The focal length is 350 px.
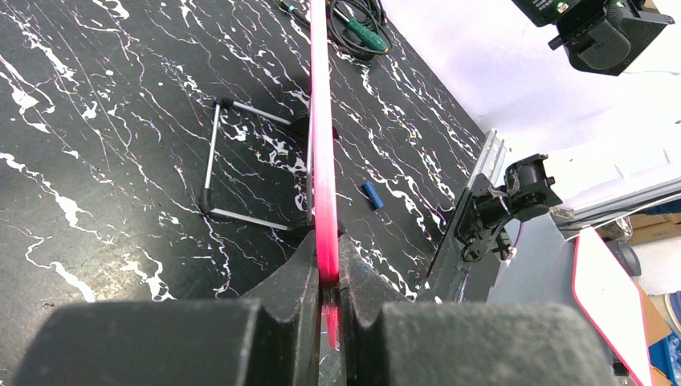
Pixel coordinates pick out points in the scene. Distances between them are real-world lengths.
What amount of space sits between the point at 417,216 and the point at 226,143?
311 mm

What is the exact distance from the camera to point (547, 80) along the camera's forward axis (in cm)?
71.8

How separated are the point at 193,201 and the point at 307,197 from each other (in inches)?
5.54

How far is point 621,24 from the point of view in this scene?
303 millimetres

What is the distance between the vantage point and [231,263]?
0.35 meters

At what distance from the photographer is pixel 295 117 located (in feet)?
1.60

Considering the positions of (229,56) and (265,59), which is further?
(265,59)

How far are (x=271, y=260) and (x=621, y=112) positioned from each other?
0.75 metres

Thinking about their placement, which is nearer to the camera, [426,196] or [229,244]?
[229,244]

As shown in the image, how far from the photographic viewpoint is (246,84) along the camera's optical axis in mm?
459

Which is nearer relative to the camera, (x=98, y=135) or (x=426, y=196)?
(x=98, y=135)

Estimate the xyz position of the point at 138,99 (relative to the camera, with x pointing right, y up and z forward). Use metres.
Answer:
(-0.209, 0.104, 0.367)

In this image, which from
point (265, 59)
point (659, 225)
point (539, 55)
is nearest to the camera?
point (265, 59)

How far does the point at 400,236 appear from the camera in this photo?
0.51 m

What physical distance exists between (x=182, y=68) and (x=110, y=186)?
0.570 ft

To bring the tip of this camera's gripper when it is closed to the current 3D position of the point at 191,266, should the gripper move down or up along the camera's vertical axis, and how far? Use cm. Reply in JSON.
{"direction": "down", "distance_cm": 4.9}

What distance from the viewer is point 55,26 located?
1.139 feet

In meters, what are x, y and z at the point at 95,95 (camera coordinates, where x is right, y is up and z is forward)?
(-0.239, 0.101, 0.343)

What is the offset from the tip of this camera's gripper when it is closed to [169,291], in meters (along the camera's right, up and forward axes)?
(-0.146, -0.068, 0.163)

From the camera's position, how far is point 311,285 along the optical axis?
8.8cm

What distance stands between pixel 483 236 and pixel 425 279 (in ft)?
0.50

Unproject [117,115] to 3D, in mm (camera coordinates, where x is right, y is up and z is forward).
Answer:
(-219, 82, 348)

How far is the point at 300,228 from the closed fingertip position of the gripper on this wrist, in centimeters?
26.7

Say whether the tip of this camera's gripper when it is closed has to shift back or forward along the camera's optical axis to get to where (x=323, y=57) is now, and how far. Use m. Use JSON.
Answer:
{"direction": "back", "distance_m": 0.031}

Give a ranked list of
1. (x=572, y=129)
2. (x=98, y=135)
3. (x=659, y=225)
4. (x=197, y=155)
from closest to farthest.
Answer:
(x=98, y=135) < (x=197, y=155) < (x=572, y=129) < (x=659, y=225)

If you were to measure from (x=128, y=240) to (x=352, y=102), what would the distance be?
15.41 inches

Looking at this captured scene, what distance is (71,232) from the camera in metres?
0.29
